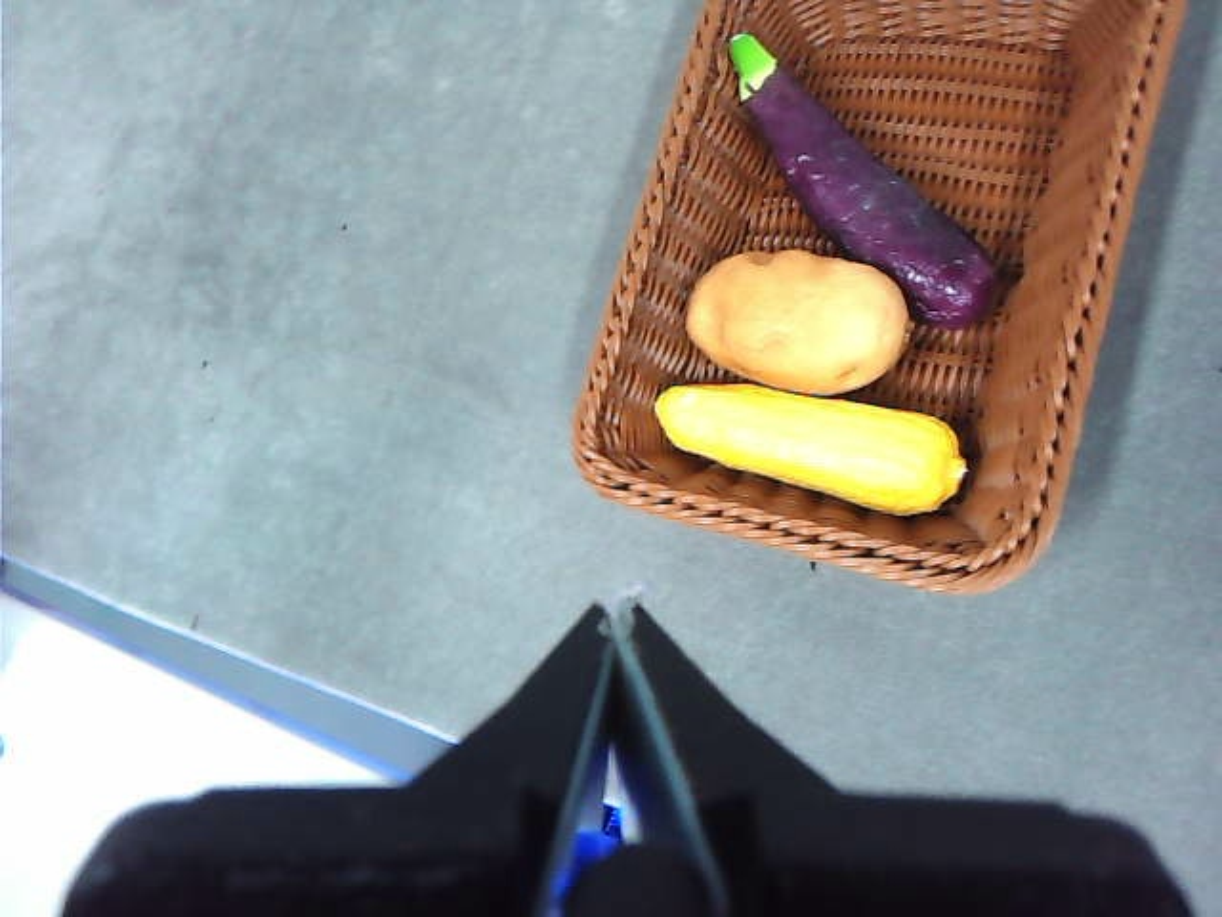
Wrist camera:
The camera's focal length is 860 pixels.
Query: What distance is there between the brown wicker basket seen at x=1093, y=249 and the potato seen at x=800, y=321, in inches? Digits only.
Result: 4.3
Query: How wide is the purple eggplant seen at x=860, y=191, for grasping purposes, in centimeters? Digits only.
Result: 3.6
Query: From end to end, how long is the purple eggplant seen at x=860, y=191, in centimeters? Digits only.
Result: 15.1
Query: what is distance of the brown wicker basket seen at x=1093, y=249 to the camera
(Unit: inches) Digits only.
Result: 12.7
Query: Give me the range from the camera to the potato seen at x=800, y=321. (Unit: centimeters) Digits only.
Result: 34.4
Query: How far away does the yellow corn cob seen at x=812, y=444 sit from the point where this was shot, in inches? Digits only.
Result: 13.8
